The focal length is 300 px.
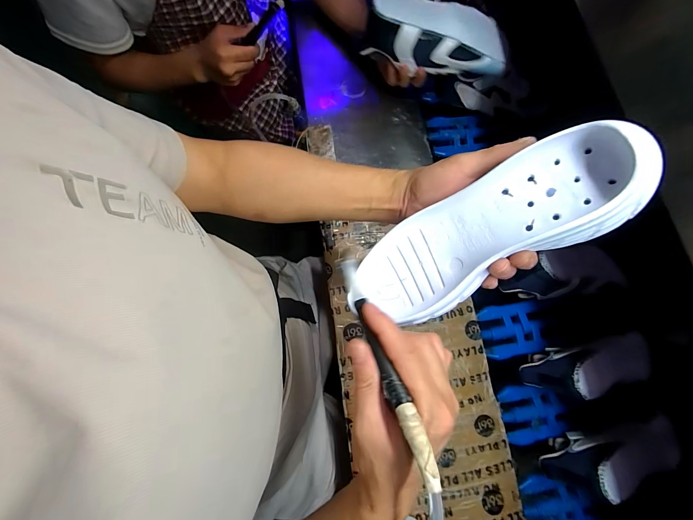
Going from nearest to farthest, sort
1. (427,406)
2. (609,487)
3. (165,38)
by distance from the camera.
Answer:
1. (427,406)
2. (609,487)
3. (165,38)

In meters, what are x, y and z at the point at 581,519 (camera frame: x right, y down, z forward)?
(0.386, 0.425, 0.499)

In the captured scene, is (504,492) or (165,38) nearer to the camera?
(504,492)

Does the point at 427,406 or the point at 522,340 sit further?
the point at 522,340

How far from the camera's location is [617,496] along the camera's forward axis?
1.390 ft

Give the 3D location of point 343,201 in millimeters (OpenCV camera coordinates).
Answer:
(-3, -66, 344)

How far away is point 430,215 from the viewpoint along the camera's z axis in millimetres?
300

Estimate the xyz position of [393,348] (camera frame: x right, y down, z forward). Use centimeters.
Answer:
(3.4, 6.3, 21.7)

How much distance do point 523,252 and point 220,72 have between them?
0.543 metres

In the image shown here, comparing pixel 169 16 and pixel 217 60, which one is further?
pixel 169 16

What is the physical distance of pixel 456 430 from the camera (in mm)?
484

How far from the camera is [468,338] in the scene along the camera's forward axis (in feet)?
1.711

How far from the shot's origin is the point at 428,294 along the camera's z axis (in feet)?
0.972

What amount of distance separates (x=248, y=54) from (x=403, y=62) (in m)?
0.263

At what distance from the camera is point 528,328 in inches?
22.16

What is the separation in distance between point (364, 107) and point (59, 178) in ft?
1.973

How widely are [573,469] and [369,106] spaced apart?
73.1cm

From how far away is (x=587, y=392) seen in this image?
44.8cm

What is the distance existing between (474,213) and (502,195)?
27 millimetres

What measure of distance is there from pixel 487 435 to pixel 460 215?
1.298 ft

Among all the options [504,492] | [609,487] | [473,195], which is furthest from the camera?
[504,492]

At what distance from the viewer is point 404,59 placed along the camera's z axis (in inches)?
20.49

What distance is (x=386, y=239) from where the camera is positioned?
1.055 ft
